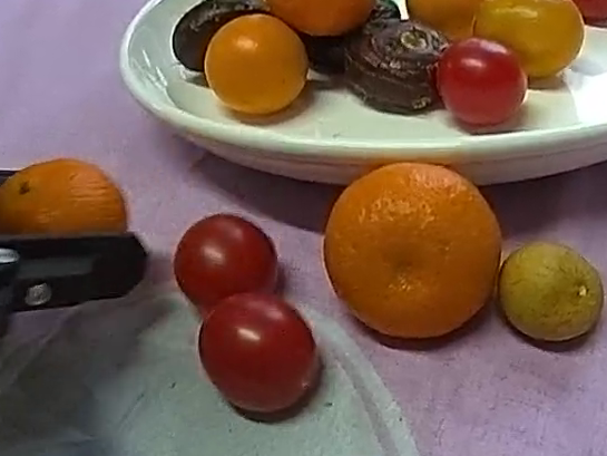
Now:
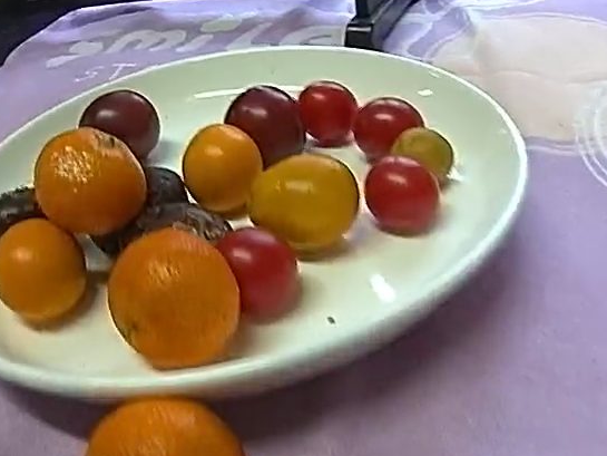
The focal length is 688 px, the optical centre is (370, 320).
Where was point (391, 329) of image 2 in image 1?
out of view
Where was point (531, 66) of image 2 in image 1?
out of view
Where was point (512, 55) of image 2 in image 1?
out of view
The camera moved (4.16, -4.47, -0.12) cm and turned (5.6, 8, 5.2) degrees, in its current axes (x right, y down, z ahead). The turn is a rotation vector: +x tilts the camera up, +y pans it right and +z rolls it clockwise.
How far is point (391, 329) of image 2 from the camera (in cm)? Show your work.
Match in image 1: out of view, so can't triangulate
Estimated depth ≈ 19.7 cm
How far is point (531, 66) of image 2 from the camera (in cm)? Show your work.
Match in image 1: out of view, so can't triangulate
Estimated depth ≈ 37.2 cm
